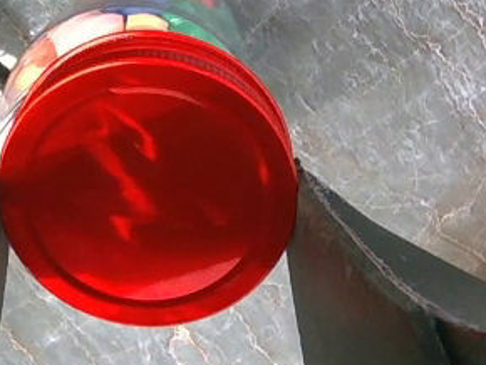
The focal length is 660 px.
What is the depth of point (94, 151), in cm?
13.1
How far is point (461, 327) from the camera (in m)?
0.069
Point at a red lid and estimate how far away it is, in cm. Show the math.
Position in the image: (149, 169)
Endpoints: (146, 32), (146, 323)
Apparent size = 323 - 32 = 291 px
Real size ≈ 6.2 cm
Depth = focal length × real size / apparent size = 660 × 6.2 / 291 = 14.1 cm
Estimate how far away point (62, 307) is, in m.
0.320
